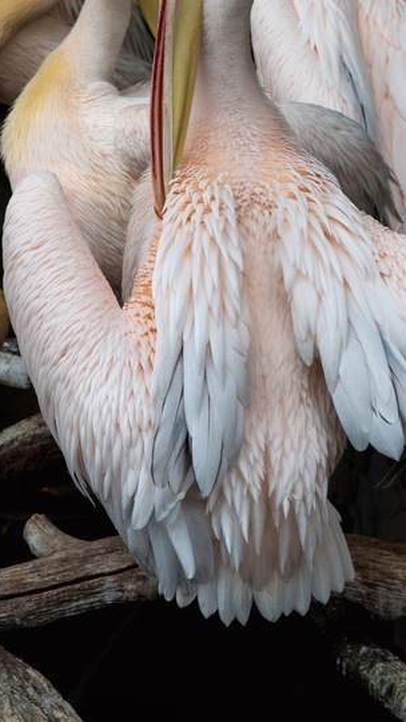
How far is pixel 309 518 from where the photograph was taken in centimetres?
279

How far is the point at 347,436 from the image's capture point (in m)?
2.80

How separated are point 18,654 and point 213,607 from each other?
2.05ft

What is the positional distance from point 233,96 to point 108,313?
472mm

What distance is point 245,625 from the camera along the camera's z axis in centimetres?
319

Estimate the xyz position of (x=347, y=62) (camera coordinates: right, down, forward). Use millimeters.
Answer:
(374, -766, 4101)

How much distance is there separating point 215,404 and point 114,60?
1786mm

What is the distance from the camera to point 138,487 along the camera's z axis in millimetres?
2786

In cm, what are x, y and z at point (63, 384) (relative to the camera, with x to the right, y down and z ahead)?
(-25, 4, 293)

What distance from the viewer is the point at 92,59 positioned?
418 centimetres

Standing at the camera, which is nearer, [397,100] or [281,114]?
[281,114]

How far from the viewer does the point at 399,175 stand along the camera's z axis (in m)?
4.13

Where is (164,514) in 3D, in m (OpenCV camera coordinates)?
(-0.06, 0.26, 2.74)

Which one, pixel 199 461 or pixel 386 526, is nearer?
pixel 199 461

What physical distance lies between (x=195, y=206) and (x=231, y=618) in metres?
0.73

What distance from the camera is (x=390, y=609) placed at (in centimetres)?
306

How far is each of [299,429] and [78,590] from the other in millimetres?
609

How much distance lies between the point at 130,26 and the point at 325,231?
254 centimetres

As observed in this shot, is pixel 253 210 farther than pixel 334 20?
No

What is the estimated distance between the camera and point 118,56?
4390 mm

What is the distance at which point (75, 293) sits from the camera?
3.00 m
